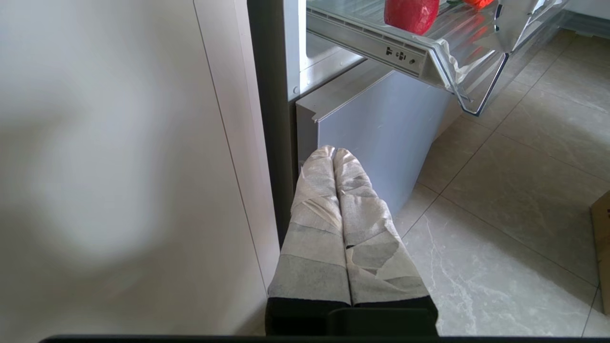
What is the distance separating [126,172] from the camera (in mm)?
351

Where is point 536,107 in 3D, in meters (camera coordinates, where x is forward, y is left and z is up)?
(1.802, -1.347, 0.387)

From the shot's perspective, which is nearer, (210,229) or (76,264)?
(76,264)

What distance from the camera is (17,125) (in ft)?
0.83

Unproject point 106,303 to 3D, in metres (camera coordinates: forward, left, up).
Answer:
(0.437, 0.286, -0.185)

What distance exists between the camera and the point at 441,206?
133.5 centimetres

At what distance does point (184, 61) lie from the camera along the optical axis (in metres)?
0.33

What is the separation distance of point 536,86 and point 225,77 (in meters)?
2.26

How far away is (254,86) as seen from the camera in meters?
0.43

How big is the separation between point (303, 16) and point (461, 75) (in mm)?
214

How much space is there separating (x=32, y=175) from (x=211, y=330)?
1.916 feet

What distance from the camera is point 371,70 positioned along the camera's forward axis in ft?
1.77

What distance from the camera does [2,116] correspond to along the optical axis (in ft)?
0.80

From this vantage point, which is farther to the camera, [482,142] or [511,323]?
[482,142]

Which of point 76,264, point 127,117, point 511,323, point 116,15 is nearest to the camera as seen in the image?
point 116,15

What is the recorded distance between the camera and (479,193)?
1.38m

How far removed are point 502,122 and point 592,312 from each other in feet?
3.39

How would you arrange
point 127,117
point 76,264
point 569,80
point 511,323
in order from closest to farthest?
point 127,117 → point 76,264 → point 511,323 → point 569,80

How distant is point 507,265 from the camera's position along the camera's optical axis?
114.1 cm

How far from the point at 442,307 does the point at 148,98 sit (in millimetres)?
1088

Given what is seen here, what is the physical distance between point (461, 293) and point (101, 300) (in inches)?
42.28

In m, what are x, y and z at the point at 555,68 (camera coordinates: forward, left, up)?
(2.102, -1.700, 0.718)

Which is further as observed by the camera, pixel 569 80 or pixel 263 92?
pixel 569 80
